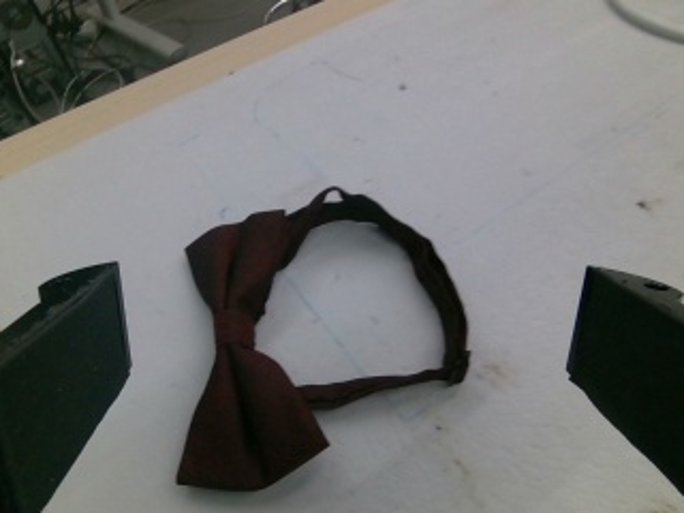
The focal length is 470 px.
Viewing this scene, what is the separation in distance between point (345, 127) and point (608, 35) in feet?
0.668

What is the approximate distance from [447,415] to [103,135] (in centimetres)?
27.0

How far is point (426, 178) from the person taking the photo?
26.6cm

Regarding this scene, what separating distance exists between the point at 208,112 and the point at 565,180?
0.223 m

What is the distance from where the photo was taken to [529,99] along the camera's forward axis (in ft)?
0.994

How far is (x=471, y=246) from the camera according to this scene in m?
0.238

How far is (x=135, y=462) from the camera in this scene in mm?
181

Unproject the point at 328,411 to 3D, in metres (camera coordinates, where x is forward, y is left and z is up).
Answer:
(0.192, 0.006, -0.064)

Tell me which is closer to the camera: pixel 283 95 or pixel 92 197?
pixel 92 197

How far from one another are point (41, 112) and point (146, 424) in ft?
4.768

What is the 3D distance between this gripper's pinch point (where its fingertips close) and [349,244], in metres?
0.128

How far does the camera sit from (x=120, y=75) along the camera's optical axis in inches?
55.43

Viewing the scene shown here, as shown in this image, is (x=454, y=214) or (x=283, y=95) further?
(x=283, y=95)

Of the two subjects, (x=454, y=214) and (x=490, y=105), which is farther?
(x=490, y=105)

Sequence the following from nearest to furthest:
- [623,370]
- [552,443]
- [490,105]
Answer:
[623,370] → [552,443] → [490,105]

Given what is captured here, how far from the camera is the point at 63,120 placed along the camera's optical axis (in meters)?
0.337

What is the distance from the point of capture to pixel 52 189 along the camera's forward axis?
270 millimetres

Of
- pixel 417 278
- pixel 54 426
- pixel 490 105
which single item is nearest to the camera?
pixel 54 426

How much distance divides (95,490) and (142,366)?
0.172ft

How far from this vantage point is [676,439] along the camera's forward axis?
3.00 inches

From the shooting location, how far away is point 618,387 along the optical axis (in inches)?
3.47

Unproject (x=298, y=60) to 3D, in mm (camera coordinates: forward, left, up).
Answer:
(336, 32, 143)

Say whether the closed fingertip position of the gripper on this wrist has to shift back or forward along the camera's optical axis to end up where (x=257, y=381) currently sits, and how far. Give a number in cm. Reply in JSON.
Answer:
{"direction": "forward", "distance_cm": 6.4}

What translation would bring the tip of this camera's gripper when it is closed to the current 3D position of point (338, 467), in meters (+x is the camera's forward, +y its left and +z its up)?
(0.066, 0.001, -0.074)

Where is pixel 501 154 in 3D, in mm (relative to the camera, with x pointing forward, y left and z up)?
(275, -91, 58)

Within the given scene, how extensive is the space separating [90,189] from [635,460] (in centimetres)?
29.9

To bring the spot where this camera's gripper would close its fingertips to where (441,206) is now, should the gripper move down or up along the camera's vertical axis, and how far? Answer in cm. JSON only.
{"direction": "up", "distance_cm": 3.4}
